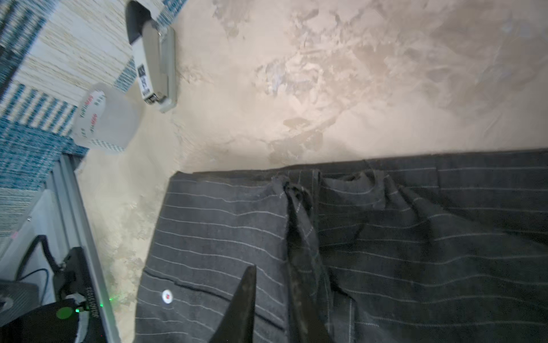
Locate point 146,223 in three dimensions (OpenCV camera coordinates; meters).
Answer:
(-0.169, 0.069, 0.262)

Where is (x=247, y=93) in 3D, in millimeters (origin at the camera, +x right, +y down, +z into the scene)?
(-27, -85, 231)

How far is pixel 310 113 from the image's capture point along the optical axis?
19.3 cm

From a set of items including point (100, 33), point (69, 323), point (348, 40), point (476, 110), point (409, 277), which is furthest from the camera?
point (100, 33)

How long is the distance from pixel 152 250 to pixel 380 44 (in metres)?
0.29

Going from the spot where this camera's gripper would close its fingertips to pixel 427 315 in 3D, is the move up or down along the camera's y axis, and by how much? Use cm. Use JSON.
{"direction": "down", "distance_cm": 2.6}

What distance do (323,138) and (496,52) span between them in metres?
0.13

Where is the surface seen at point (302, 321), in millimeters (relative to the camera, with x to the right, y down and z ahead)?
(10, 46, 61)

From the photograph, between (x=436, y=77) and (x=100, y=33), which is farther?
(x=100, y=33)

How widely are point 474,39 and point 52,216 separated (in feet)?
2.14

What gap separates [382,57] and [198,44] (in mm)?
254

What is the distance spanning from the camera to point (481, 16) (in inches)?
5.86

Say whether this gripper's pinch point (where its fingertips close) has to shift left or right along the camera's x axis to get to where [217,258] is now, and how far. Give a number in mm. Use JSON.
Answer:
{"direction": "left", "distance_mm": 43}

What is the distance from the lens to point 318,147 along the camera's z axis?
0.599ft

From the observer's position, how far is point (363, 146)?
166 mm

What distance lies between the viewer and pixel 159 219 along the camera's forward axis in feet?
0.66

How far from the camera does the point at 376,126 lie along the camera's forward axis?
0.17 metres

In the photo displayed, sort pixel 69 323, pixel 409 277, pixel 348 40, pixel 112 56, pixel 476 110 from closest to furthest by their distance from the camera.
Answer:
pixel 409 277, pixel 476 110, pixel 348 40, pixel 69 323, pixel 112 56

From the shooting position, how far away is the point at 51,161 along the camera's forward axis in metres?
0.41

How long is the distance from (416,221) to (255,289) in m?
0.11

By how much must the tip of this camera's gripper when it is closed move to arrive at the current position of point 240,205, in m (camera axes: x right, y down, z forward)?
(-0.022, -0.024, 0.055)

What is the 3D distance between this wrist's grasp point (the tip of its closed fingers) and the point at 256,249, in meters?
0.04

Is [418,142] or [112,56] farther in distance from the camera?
[112,56]

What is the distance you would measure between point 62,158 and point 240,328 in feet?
1.86

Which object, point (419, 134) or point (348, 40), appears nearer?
point (419, 134)

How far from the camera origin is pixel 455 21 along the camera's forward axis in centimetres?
15.6

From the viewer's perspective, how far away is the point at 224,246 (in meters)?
0.15
